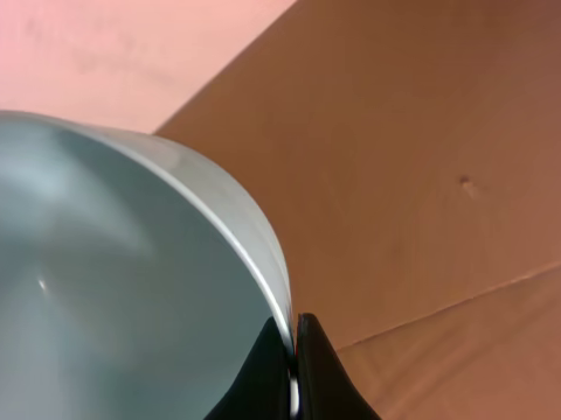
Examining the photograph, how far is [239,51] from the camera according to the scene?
0.498 metres

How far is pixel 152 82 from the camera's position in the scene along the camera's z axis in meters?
0.475

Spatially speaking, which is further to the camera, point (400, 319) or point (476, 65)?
point (400, 319)

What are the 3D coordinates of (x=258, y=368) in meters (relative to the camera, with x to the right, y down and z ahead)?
(-0.004, 0.028, 0.067)

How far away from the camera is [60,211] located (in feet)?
0.459

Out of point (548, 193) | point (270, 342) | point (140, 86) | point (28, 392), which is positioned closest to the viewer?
point (270, 342)

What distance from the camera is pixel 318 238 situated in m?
0.469

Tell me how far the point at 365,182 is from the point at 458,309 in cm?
16.9

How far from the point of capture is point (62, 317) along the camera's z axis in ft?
0.497

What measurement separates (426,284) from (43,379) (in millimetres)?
369

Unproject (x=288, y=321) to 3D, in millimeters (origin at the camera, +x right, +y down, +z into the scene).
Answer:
(2, 26, 87)

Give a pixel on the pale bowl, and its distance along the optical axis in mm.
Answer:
(66, 268), 150 mm

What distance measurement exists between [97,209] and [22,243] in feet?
0.102

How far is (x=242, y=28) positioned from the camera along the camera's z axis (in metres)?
0.462

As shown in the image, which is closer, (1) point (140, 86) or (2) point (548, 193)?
(2) point (548, 193)

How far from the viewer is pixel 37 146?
4.80 inches

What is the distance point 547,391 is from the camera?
37.7cm

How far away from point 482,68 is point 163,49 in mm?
340
